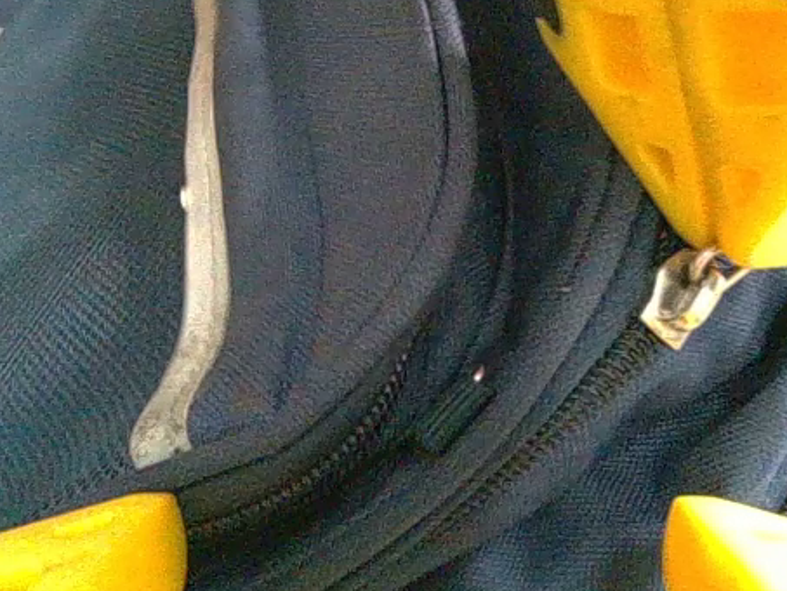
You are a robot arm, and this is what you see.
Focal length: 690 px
| fingertip-to-backpack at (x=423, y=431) displacement | 0 centimetres to the left, 1 centimetre up and 1 centimetre forward. |
